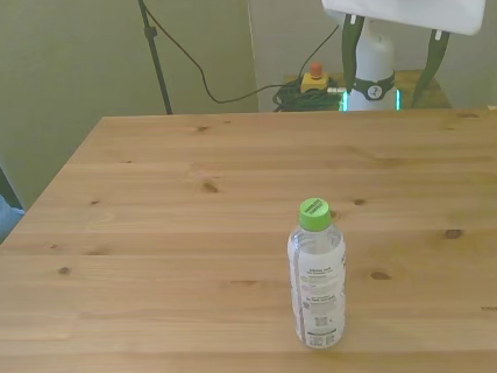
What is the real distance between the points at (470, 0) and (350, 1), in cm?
14.1
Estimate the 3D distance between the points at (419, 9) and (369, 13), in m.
0.06
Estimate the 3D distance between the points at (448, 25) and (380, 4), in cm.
8.6
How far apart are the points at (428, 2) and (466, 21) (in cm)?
4.8
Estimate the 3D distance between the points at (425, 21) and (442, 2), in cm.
2.8
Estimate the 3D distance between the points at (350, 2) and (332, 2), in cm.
2.5
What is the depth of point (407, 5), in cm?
54.2
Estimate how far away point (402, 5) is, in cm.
54.4
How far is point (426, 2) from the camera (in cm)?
53.3
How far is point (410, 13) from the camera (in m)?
0.54
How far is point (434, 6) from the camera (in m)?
0.53
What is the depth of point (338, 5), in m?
0.57
